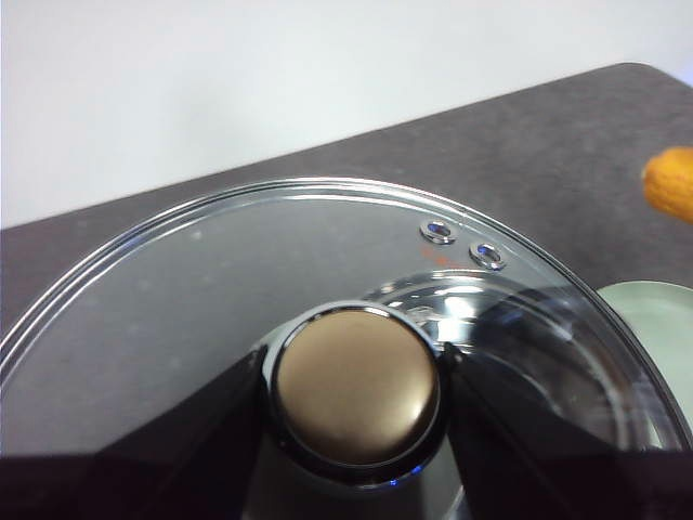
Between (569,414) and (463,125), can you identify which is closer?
(569,414)

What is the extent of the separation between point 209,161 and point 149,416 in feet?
2.22

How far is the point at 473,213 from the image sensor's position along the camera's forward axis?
0.649 ft

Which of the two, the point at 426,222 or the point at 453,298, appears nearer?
the point at 453,298

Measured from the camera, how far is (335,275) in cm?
17.5

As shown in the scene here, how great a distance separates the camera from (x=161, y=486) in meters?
0.07

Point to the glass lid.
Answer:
[194,272]

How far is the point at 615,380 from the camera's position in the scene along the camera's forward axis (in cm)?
16.2

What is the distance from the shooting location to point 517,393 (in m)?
0.10

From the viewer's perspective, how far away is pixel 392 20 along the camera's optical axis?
71.9 centimetres

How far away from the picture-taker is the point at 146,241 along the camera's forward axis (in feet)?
0.58

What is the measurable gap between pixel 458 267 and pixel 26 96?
646mm

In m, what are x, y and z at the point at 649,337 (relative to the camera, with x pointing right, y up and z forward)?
(0.313, -0.082, 0.526)

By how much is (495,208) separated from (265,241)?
570 mm

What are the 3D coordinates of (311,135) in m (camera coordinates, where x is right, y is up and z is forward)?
(-0.071, 0.205, 0.806)

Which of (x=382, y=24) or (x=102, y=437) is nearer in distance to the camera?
(x=102, y=437)

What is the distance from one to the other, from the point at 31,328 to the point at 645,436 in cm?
19.5

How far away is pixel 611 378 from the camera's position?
0.533ft
